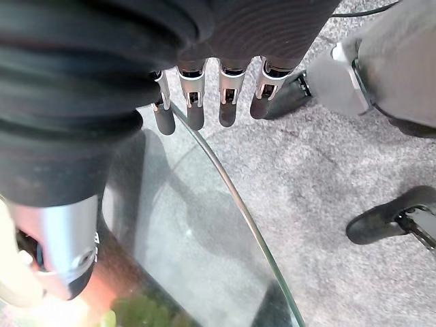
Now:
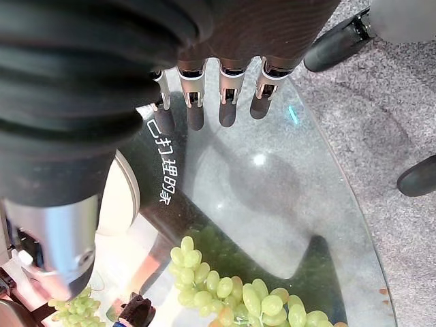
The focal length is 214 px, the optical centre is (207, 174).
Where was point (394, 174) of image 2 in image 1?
[343, 221]
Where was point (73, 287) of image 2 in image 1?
on the gripper
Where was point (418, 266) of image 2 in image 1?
[371, 313]
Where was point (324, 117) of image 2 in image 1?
[276, 162]
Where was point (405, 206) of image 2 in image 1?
[355, 253]
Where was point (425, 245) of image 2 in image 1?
[375, 292]
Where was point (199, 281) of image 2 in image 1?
out of view
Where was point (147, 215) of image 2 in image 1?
hidden
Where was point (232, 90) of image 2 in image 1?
on the gripper
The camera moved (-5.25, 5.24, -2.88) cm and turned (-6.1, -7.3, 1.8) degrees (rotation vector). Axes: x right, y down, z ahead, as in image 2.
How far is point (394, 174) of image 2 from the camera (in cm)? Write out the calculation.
Match in image 1: (343, 221)
Lens distortion: small
Without the rotation = (343, 221) rotated by (6.1, 7.3, -1.8) degrees = (383, 196)
Disparity in y = 196 - 174 = 22 px
Pixels from centre = 196 - 174 = 22 px
Depth = (focal length * move down - pixels from centre * move ahead) / disparity = (214 * 5.24 - 22 * (-2.88)) / 22 = (1121.36 - (-63.36)) / 22 = 1184.72 / 22 = 53.9 cm
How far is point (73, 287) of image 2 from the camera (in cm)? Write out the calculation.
Match in image 1: it moves with the camera, so can't triangulate
Depth: about 6.9 cm
